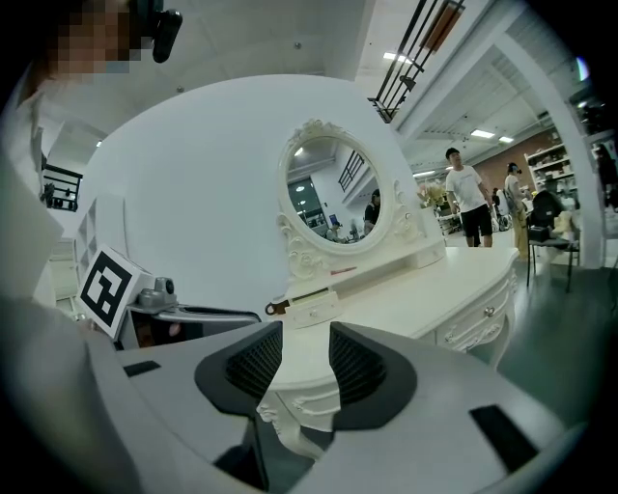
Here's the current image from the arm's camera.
**the depth at the spot at (303, 351)?
[A] 12.4 inches
[B] 20.2 inches**
A

**the depth at the spot at (186, 190)?
[A] 5.4 inches
[B] 25.8 inches
[C] 11.8 inches
[D] 2.5 inches**
B

**the depth at the spot at (219, 238)?
[A] 26.1 inches
[B] 56.1 inches**
A

**the depth at the spot at (199, 302)?
[A] 26.1 inches
[B] 11.9 inches**
A

**the depth at the spot at (303, 315)?
[A] 56.6 inches
[B] 16.7 inches
[C] 30.7 inches**
B

**the depth at the spot at (307, 291)?
[A] 9.6 inches
[B] 19.6 inches**
B

